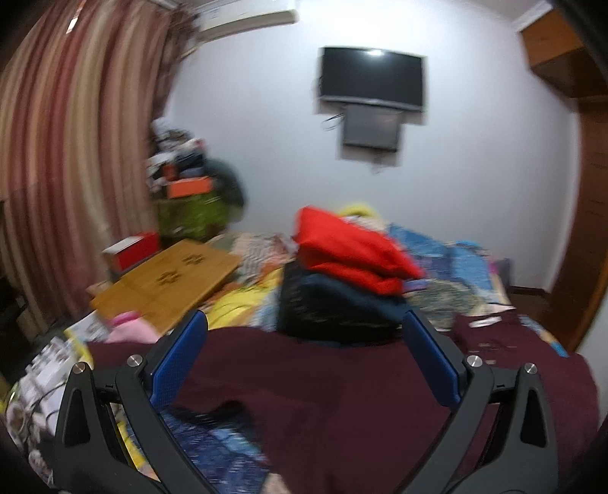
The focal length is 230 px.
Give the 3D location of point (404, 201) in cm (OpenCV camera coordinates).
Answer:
(69.7, -30.5, 150.6)

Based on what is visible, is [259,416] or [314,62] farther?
[314,62]

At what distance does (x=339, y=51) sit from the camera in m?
1.16

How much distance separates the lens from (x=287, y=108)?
1451 mm

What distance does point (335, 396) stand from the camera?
0.958ft

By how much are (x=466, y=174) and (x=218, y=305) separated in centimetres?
169.4

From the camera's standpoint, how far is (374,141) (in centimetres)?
134.3

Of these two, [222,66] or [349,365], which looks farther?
[222,66]

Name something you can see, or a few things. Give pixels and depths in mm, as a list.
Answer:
- wooden lap table (167, 280): 656 mm

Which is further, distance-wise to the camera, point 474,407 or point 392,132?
point 392,132

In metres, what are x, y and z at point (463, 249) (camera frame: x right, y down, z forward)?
(0.660, 0.016, 0.814)

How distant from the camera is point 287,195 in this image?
5.533ft

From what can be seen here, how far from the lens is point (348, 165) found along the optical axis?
150.9 centimetres

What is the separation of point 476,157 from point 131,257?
2127mm

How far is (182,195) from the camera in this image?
4.256 ft

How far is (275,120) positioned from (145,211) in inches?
45.24

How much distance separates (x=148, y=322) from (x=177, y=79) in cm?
214.5

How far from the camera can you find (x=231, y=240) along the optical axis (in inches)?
45.19
